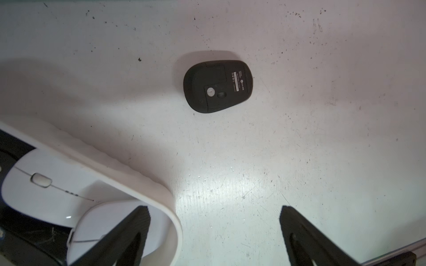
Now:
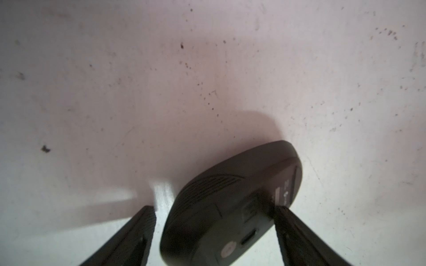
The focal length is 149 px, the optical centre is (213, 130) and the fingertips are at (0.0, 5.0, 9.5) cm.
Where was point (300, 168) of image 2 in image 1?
[250, 76]
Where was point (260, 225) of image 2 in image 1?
[227, 91]
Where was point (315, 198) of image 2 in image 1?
[268, 104]
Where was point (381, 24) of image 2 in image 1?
[290, 9]
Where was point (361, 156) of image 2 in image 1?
[293, 81]
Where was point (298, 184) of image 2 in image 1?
[251, 85]
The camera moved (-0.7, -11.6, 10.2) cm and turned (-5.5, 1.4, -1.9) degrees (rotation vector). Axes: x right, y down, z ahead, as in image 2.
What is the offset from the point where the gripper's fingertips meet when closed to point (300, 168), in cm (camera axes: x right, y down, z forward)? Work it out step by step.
Same point in image 1: (250, 76)
Lens distortion: small, but non-square pixels can throw off triangulation
Depth by eye ≈ 9.5 cm
Right of the camera ≈ 5.5 cm
Down from the camera ≈ 2.2 cm
From the fingertips = (right, down, depth) − fingertips = (5.5, 2.2, 9.5) − (0.0, 5.0, 9.5) = (5.5, -2.8, 0.0) cm
Is that point where the fingertips would close? no
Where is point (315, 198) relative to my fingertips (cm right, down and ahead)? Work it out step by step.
Same point in image 1: (268, 104)
Lens distortion: small
Without the rotation = (268, 104) rotated by (5.5, -1.4, 1.9) degrees = (266, 91)
Disparity in y = 91 − 198 = -107 px
Pixels from centre = 91 − 130 = -39 px
Depth = (focal length × move down − pixels from centre × move ahead) ÷ disparity = (149 × (-11.6) − (-39) × 10.2) ÷ (-107) = (-1728.4 − (-397.8)) ÷ (-107) = -1330.6 ÷ (-107) = 12.4 cm
Right of the camera ≈ 8.5 cm
Down from the camera ≈ 5.3 cm
From the fingertips = (right, down, depth) − fingertips = (8.5, 5.3, 12.4) − (0.0, 5.0, 9.5) = (8.5, 0.3, 2.9) cm
Is that point where the fingertips would close? no
